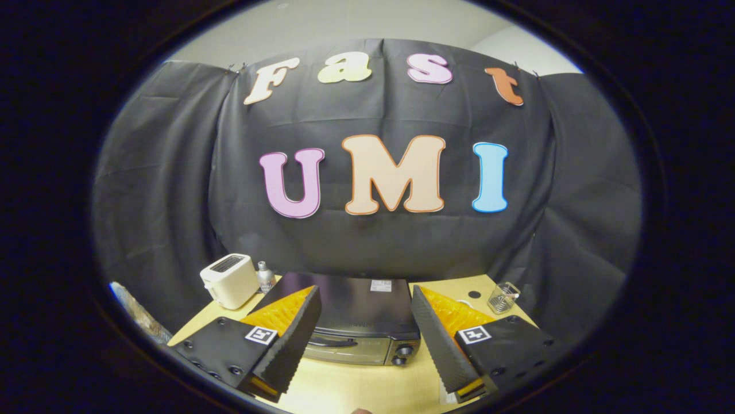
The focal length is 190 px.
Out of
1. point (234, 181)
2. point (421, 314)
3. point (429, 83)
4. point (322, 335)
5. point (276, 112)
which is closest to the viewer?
point (421, 314)

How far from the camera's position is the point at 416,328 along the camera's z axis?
0.270 metres

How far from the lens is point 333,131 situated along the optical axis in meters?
0.613

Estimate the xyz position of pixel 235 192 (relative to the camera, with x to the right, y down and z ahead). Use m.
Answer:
(-0.629, -0.114, 0.694)

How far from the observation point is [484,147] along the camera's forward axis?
59.2cm

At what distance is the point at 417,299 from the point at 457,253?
2.174 ft

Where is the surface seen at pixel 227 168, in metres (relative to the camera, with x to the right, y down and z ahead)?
(-0.679, -0.250, 0.667)

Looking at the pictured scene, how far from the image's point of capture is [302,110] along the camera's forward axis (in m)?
0.599

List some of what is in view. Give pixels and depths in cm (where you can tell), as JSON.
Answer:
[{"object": "clear glass container", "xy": [503, 297]}, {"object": "small silvery bottle", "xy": [265, 276], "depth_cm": 49.9}, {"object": "cream pop-up toaster", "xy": [229, 280], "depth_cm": 44.7}, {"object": "toaster oven", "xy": [359, 316], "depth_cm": 31.1}]

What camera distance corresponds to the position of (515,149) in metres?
0.579

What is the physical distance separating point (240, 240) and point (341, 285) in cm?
65.7

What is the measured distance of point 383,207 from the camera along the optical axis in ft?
2.211

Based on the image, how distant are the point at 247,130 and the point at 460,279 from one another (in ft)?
3.997

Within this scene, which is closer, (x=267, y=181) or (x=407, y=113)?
(x=407, y=113)

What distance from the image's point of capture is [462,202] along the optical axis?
65.3 cm

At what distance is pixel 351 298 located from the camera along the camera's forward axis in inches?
14.54

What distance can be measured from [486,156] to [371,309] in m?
0.705
